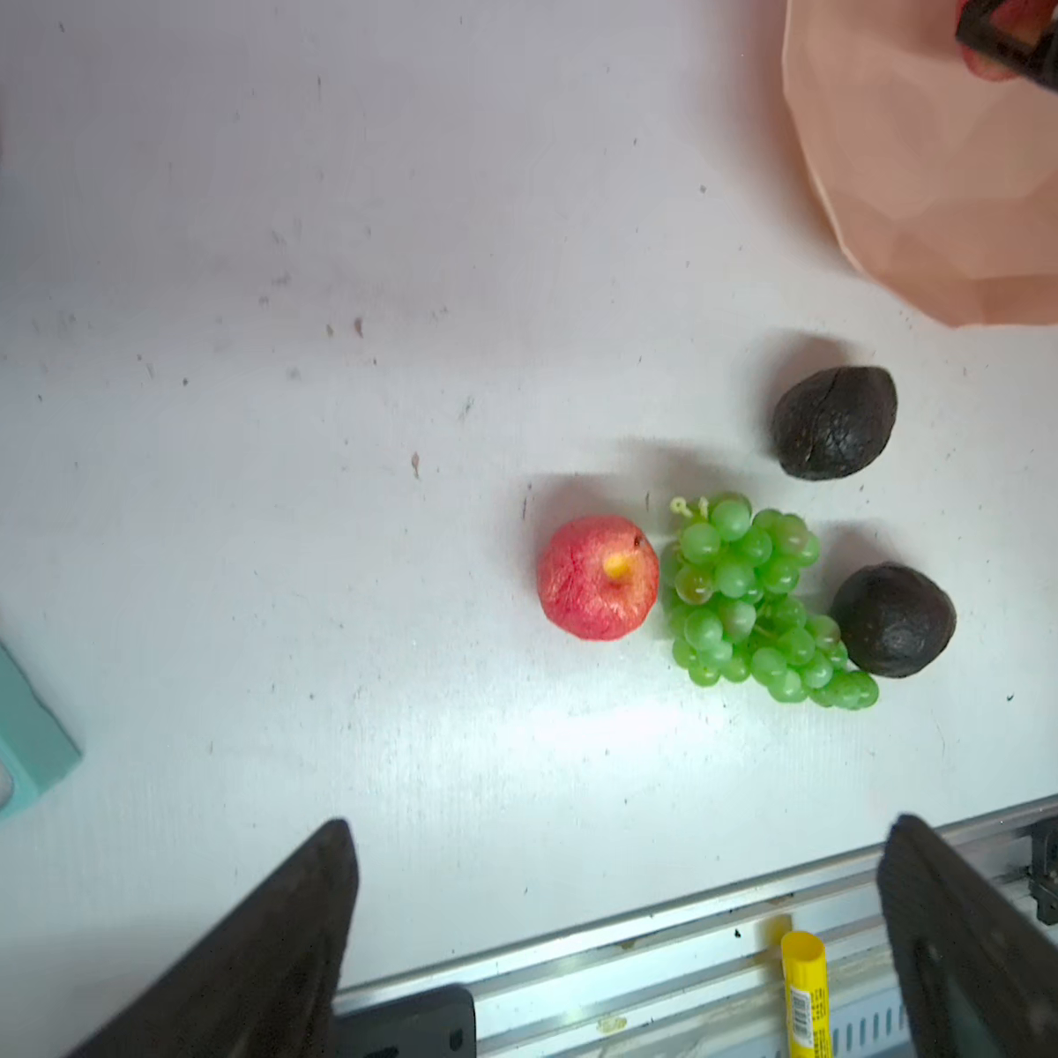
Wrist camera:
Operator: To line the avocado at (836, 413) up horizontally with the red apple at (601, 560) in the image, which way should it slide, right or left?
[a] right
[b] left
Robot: b
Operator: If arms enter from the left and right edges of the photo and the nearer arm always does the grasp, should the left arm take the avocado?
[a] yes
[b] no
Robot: b
